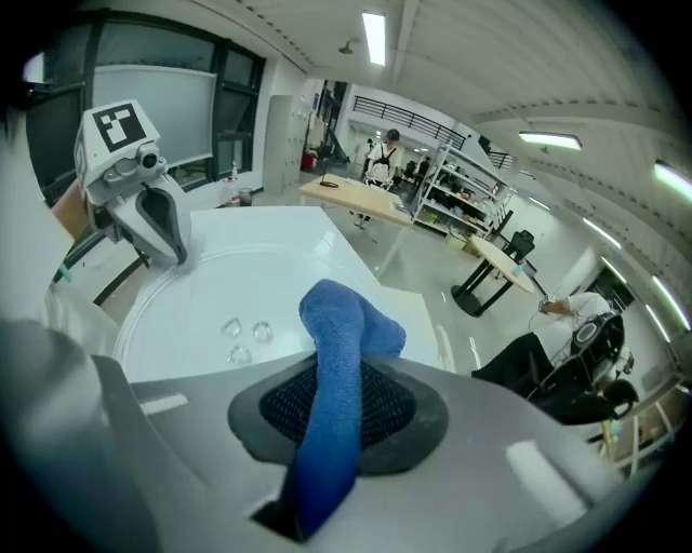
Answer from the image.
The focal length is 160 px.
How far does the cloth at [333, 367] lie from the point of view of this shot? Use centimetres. About 7.4 centimetres
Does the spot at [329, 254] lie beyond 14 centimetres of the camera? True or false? True
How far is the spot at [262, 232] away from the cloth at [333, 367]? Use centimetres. About 23.3 centimetres
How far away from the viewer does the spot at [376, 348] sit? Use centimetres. About 11.4 centimetres
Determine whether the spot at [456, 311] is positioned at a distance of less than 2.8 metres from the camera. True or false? True
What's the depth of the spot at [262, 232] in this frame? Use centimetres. About 23.8 centimetres
